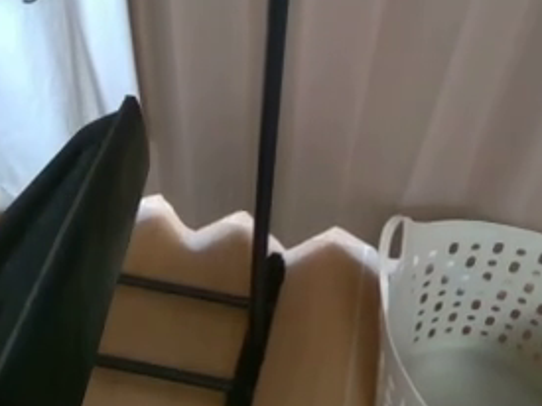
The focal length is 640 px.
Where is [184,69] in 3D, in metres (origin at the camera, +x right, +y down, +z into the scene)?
(-0.135, -0.213, 1.033)

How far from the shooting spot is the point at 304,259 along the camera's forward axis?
1317mm

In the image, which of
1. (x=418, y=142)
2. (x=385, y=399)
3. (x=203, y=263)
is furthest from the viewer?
(x=203, y=263)

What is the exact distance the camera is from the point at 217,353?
3.786ft

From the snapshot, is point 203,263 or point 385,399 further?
point 203,263

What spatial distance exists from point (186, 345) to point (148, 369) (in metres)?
0.082

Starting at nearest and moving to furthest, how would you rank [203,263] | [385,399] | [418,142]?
[385,399] → [418,142] → [203,263]

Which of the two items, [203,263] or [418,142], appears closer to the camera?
[418,142]

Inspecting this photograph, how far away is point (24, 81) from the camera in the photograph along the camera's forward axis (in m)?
0.804

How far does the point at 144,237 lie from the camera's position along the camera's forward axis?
4.335 feet

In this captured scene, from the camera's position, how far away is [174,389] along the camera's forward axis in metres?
1.109

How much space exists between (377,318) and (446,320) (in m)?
0.169

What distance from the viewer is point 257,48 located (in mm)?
1021

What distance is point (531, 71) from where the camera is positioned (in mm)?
925

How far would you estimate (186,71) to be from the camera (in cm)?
103.4

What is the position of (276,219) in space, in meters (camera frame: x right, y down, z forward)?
(0.016, 0.031, 1.250)

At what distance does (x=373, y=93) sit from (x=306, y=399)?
0.524 meters

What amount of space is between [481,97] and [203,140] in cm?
48.5

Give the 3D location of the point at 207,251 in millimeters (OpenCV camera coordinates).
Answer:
(-120, 94, 1311)

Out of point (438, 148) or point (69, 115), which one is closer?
point (69, 115)

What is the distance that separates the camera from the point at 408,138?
41.84 inches

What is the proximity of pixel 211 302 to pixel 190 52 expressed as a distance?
47.2cm

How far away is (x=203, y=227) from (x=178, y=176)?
158mm
